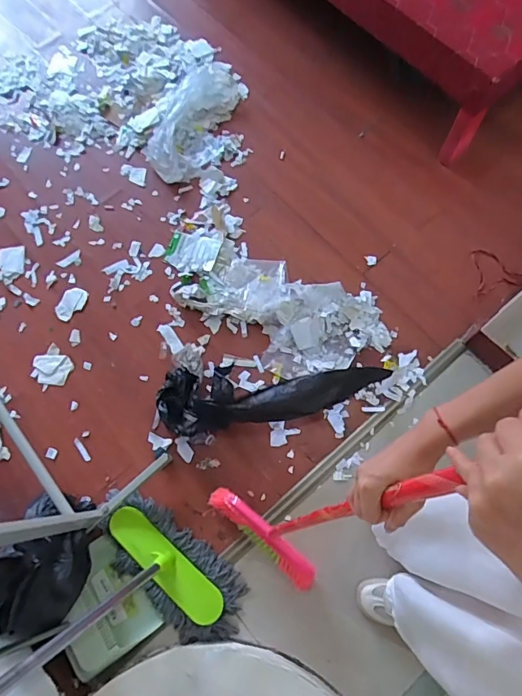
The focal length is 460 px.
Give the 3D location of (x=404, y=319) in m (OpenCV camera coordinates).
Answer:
(0.426, -0.083, 1.365)

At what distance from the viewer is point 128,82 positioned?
163.5 cm

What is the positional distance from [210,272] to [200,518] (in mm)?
708

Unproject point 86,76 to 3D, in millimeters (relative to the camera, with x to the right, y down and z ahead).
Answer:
(-634, -986, 1669)

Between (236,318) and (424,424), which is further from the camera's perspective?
(236,318)

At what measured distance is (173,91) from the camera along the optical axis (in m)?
1.592

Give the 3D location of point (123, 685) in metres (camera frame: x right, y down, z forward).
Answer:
(-0.304, 0.749, 1.019)

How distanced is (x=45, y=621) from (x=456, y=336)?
1.266m

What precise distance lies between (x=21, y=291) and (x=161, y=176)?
1.896 feet

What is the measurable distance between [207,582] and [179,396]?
474 millimetres

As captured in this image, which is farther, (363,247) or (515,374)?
(363,247)

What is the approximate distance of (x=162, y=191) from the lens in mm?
1512

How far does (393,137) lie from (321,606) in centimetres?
142.5

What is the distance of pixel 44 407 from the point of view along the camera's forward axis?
1.323 metres

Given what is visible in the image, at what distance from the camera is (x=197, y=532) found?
47.36 inches

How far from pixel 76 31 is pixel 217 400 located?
1.561 meters

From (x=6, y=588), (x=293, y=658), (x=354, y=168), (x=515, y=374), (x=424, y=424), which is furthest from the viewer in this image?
(x=354, y=168)

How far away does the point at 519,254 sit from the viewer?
4.546ft

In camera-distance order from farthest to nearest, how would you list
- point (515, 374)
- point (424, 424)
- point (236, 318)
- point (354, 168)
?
1. point (354, 168)
2. point (236, 318)
3. point (424, 424)
4. point (515, 374)

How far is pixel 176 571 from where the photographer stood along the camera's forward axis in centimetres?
112.8

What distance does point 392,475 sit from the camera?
0.494 m

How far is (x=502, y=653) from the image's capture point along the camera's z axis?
527mm

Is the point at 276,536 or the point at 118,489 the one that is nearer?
the point at 276,536
